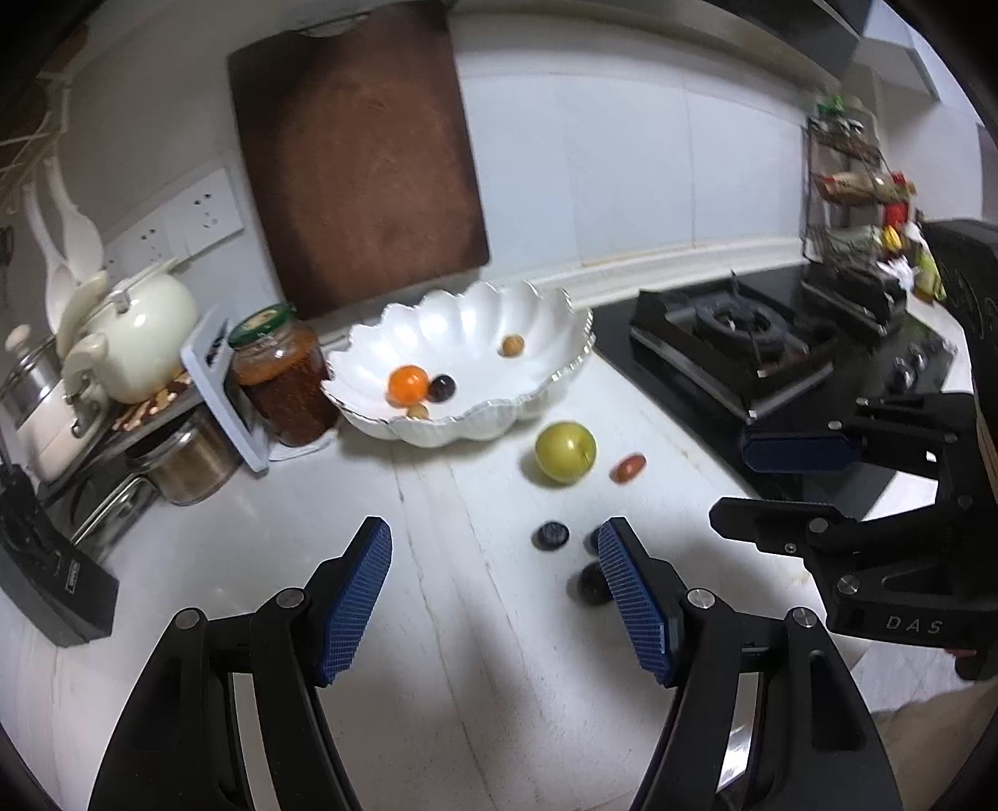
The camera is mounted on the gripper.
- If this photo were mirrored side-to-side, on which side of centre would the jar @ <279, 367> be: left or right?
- Right
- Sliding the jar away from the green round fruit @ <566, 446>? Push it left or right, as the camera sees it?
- Left
